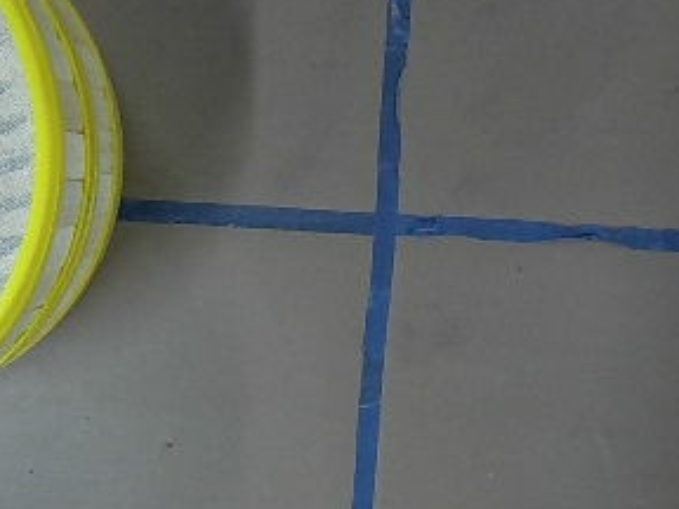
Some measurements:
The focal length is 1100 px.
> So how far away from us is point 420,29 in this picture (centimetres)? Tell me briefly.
Point 420,29 has a depth from the camera of 48.8 centimetres.
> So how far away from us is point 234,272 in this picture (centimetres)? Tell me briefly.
Point 234,272 has a depth from the camera of 49.5 centimetres.
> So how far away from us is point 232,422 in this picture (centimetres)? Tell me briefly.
Point 232,422 has a depth from the camera of 50.1 centimetres.
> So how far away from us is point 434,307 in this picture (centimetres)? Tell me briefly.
Point 434,307 has a depth from the camera of 49.9 centimetres.
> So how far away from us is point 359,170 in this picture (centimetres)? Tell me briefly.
Point 359,170 has a depth from the camera of 49.3 centimetres.
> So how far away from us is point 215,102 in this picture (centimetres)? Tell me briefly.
Point 215,102 has a depth from the camera of 48.9 centimetres.
